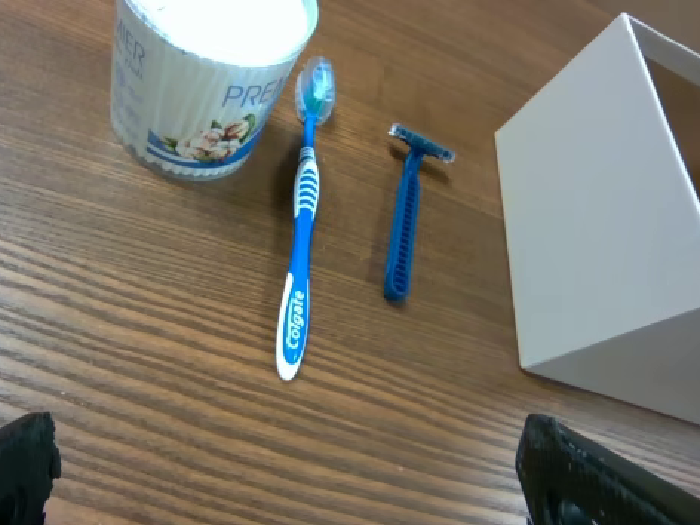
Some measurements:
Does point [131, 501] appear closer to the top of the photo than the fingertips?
No.

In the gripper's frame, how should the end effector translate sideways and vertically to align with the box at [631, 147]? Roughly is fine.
17 cm right / 2 cm up.

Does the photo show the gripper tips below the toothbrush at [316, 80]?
Yes.

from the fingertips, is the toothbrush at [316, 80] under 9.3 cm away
No.

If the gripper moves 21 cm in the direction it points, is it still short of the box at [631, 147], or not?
No.

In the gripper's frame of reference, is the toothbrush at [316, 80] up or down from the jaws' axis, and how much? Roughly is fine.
5 cm up.

